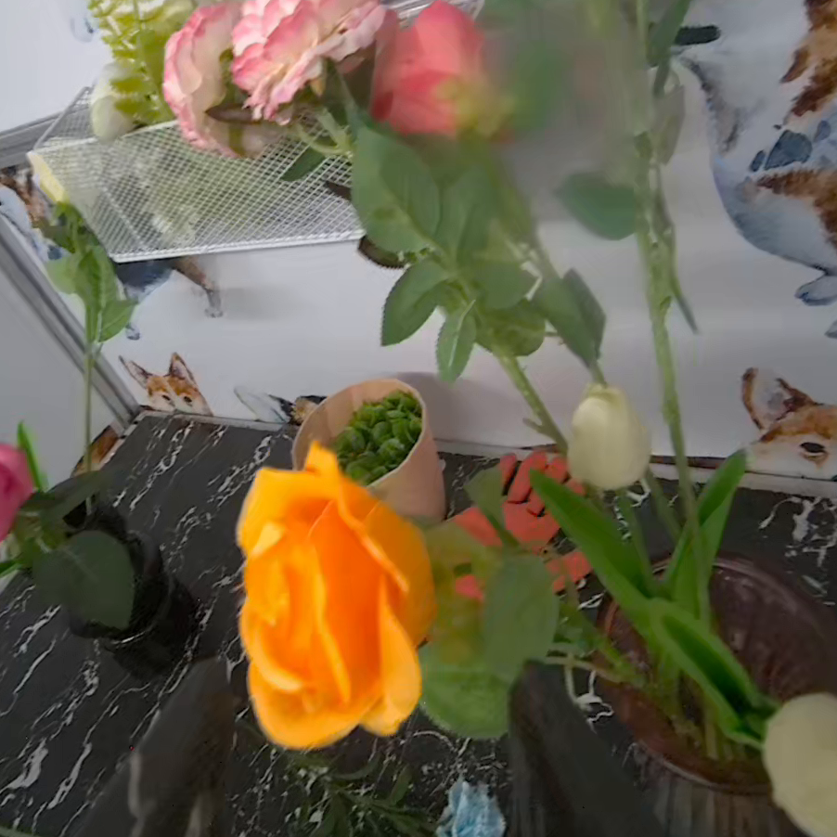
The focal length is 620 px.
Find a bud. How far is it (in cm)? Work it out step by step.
Location: (610, 439)
Opposite edges: (604, 489), (616, 388)
Span in pixels = sqrt((616 - 604)**2 + (489 - 388)**2) = 102 px
Actual span ~ 4.2 cm
Depth = focal length * actual span / span in pixels = 620 * 4.2 / 102 = 25.5 cm
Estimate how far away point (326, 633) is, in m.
0.165
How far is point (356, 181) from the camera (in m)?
0.246
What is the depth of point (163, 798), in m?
0.066
